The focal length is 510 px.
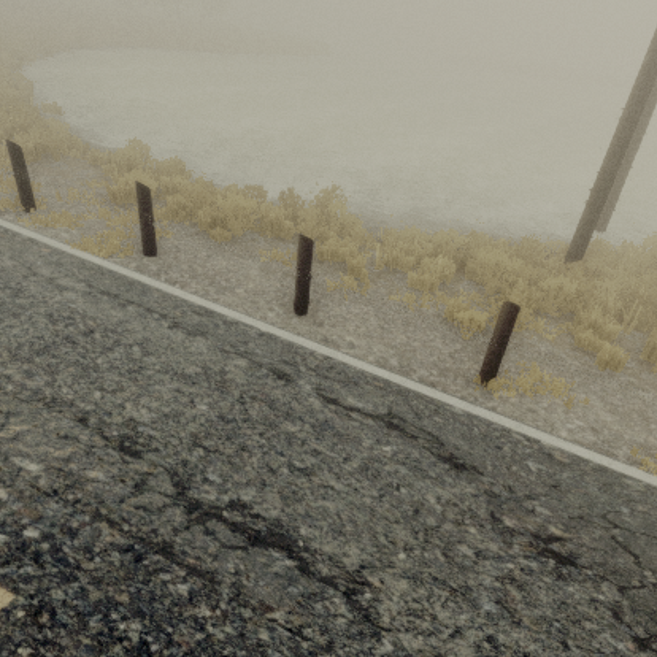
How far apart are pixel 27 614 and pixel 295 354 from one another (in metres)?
3.30

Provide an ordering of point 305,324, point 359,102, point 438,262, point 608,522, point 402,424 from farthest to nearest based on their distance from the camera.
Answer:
point 359,102, point 438,262, point 305,324, point 402,424, point 608,522

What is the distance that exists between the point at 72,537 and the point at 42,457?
83cm

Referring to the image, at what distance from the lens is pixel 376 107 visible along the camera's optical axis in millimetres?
25883

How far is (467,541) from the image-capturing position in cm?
352

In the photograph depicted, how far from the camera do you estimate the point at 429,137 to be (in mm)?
20726

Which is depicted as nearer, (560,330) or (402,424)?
(402,424)

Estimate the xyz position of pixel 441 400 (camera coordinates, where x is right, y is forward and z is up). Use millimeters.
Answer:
(1171, 5090, -753)

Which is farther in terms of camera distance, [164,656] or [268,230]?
[268,230]

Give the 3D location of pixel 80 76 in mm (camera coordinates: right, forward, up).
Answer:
(-9885, 22021, 9957)

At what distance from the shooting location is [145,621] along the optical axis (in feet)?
9.32

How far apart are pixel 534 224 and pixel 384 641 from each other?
11.0 meters

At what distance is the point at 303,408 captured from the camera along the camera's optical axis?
4691mm

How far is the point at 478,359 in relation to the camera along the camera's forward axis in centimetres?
614

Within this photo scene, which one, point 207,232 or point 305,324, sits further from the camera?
point 207,232

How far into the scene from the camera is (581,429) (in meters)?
5.13

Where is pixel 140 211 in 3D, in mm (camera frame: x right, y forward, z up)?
(-2547, 7280, 1555)

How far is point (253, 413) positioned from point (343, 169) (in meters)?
11.3

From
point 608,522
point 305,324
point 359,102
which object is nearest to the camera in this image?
point 608,522

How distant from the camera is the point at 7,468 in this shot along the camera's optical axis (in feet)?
12.2

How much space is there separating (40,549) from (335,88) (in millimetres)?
30508

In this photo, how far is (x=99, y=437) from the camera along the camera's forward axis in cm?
409
